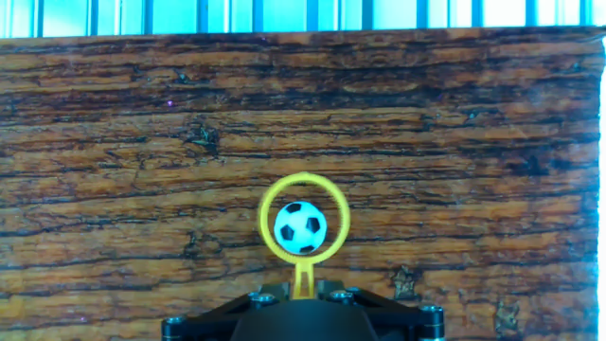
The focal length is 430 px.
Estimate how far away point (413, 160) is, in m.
0.31
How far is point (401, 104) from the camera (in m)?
0.31
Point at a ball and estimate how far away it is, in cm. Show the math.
Pixel: (300, 227)
Edges: (281, 209), (318, 246)
Apparent size = sqrt((318 - 281)^2 + (246 - 209)^2) = 52 px
Physical size: about 3.5 cm
Depth = focal length * physical size / apparent size = 430 * 3.5 / 52 = 28.9 cm
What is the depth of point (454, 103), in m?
0.31
